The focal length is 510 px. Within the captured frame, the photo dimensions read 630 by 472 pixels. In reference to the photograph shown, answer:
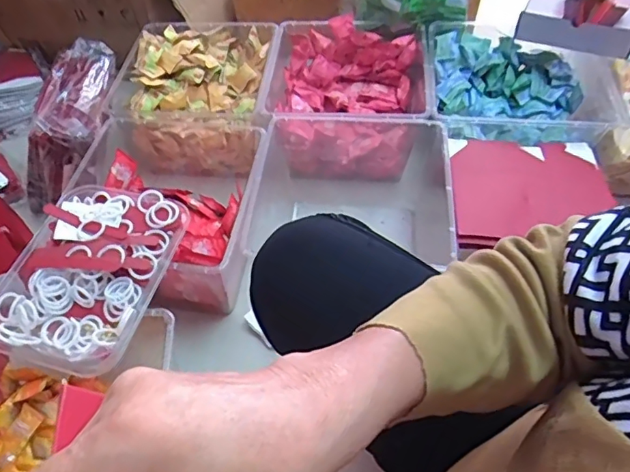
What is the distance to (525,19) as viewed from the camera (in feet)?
3.14

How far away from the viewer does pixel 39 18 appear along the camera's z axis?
1177 mm

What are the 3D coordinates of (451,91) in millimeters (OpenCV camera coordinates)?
(270, -288, 1014)

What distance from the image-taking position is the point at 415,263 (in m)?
0.47

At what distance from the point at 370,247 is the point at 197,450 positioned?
31.2 cm

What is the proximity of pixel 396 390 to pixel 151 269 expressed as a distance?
0.50m

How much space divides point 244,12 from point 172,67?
1.086 feet

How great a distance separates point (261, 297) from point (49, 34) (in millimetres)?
1098

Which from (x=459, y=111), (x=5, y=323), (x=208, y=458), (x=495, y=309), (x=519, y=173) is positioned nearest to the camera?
(x=208, y=458)

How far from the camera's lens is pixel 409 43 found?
3.437 ft

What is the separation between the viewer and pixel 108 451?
15.8 centimetres

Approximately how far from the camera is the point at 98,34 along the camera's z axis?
1.17 meters

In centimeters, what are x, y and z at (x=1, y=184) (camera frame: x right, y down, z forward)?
(-63.8, -10.5, 99.3)

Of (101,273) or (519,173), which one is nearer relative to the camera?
(101,273)

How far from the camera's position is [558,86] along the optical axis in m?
1.00

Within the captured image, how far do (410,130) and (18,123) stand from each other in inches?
35.15

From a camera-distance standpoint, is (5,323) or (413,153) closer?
(5,323)

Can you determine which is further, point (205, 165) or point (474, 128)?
point (205, 165)

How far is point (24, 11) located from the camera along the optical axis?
1170 millimetres

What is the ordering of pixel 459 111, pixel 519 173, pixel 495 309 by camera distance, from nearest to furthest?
pixel 495 309, pixel 519 173, pixel 459 111

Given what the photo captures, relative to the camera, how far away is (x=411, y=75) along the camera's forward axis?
1.06 metres

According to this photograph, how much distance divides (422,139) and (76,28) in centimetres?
86.4

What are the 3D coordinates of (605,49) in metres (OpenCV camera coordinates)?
(0.526, -0.340, 0.945)
